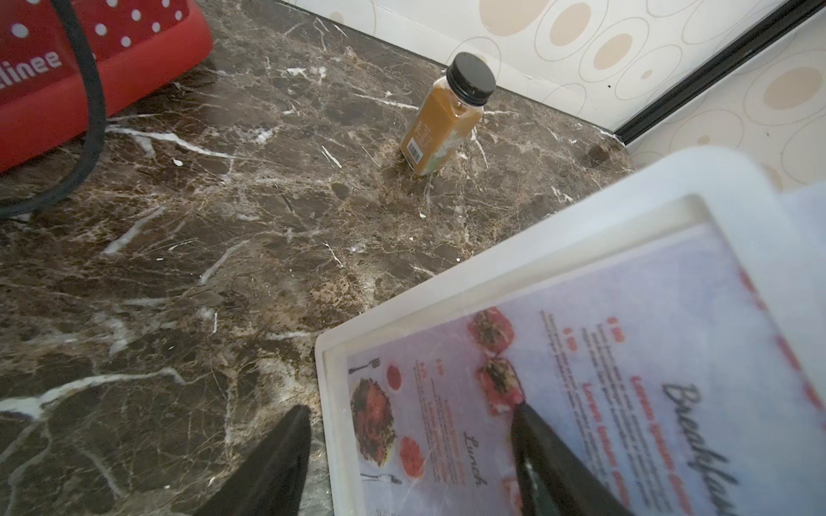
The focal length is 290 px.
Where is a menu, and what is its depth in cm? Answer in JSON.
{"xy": [641, 348], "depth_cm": 7.4}
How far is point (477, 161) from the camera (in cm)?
37.6
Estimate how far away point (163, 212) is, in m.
0.20
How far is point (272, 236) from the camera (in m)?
0.23
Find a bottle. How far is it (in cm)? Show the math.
Pixel: (448, 117)
Opposite edges: (425, 99), (470, 132)
Apparent span = √((470 - 425)² + (132 - 99)²) = 56 px
Actual span ≈ 5.0 cm
Depth = focal length × actual span / apparent span = 290 × 5.0 / 56 = 25.9 cm
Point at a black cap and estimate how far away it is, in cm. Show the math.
Pixel: (471, 79)
Opposite edges: (451, 64), (491, 93)
Apparent span = √((491 - 451)² + (93 - 64)²) = 49 px
Actual span ≈ 4.0 cm
Depth = focal length × actual span / apparent span = 290 × 4.0 / 49 = 23.7 cm
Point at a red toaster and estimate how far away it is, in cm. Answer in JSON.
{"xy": [150, 38], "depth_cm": 20.0}
